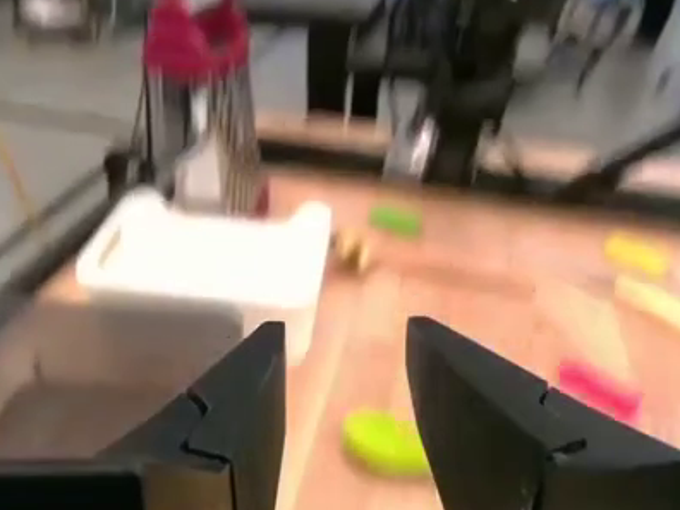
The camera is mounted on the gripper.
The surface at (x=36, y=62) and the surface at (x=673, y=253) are 4186 mm apart.
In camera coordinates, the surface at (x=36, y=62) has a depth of 3700 mm.
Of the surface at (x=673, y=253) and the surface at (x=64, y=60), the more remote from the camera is the surface at (x=64, y=60).
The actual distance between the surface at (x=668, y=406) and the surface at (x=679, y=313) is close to 128 mm.
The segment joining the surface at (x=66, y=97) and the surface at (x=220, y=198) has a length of 3237 mm.
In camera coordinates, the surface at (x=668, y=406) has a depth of 458 mm.
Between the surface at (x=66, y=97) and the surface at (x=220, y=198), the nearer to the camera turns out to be the surface at (x=220, y=198).
